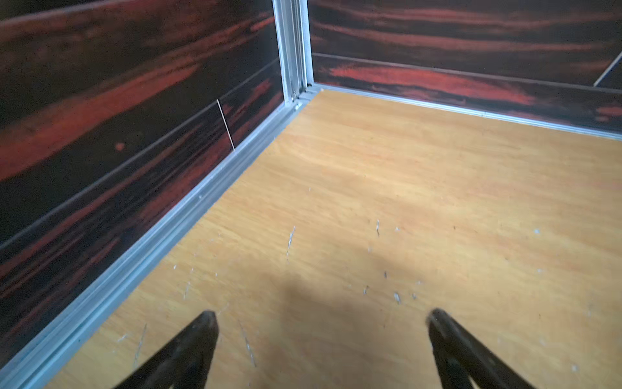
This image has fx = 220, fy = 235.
I'd like the distance from the camera to the spot at pixel [129, 309]. No need to be exact.
=> The distance from the camera to the spot at pixel [129, 309] comes out to 7 inches.
Is the spot at pixel [518, 219] less than 3 inches out from the lens? True or false?
=> False.
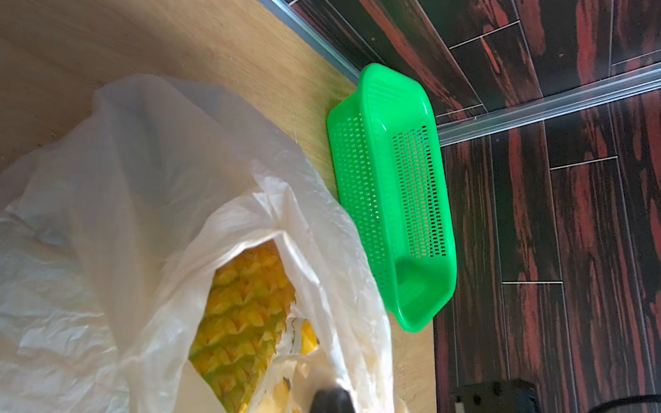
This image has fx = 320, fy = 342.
I'd like the distance from the camera to the spot at pixel [513, 361]. No need to be exact.
=> The distance from the camera to the spot at pixel [513, 361] comes out to 27 inches.
Is the spot at pixel [497, 87] less than 60 inches out from the lens? True or false?
=> True.
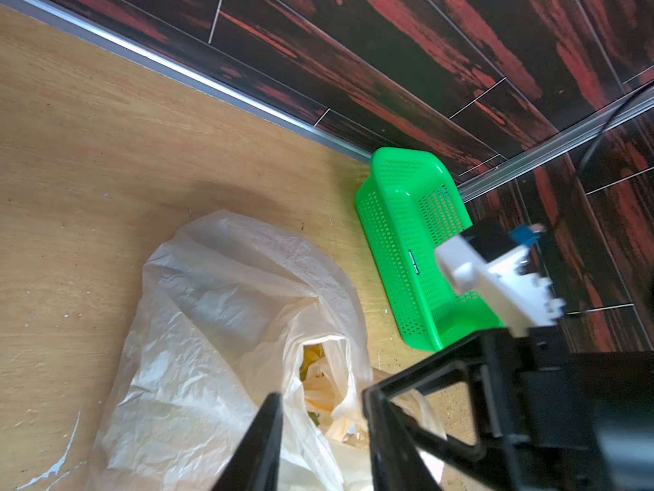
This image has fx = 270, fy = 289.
I'd like the distance from the camera to the spot at pixel [478, 263]. No need to be exact.
=> The distance from the camera to the spot at pixel [478, 263] comes out to 7 inches.
Is the spot at pixel [72, 116] less than 20 inches out from the lens? True or false?
=> True.
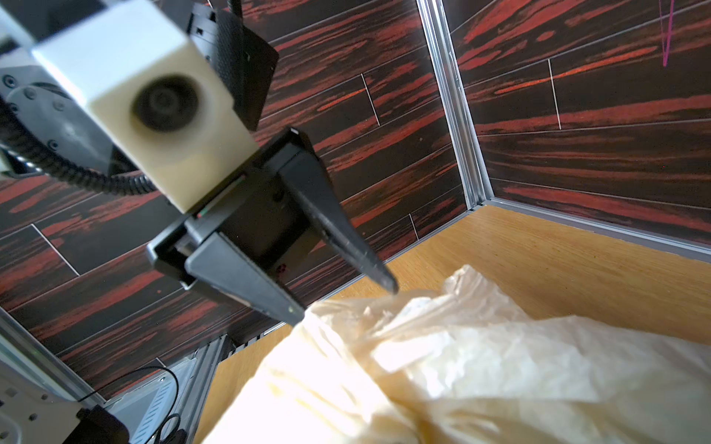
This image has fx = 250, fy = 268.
I'd like the distance from the camera to the spot at pixel [211, 278]. No need to be exact.
=> The distance from the camera to the spot at pixel [211, 278] comes out to 5 inches.
Is the spot at pixel [199, 308] less than 10 inches out from the lens? True or false?
=> False.
